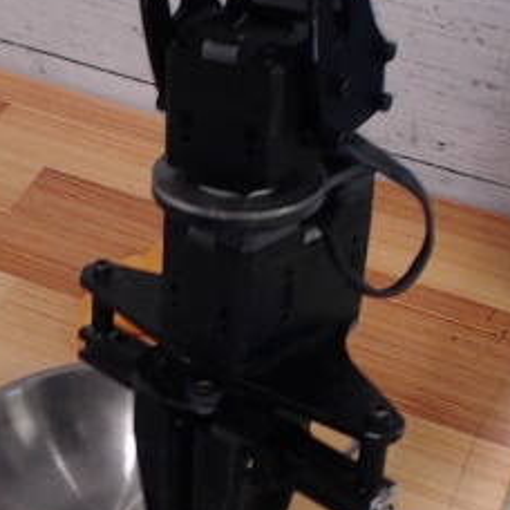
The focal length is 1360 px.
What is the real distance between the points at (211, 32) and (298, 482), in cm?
11.0
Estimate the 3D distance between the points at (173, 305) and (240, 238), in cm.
3.3
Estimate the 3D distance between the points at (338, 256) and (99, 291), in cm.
6.5
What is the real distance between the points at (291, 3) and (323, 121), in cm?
3.5
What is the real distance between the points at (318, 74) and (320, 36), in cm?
0.9
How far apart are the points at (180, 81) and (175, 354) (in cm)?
7.1
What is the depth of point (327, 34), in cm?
27.7
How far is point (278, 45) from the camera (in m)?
0.288
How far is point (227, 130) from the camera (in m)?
0.297
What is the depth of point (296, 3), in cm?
31.1
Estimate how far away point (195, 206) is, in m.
0.300
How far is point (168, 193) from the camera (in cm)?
30.4
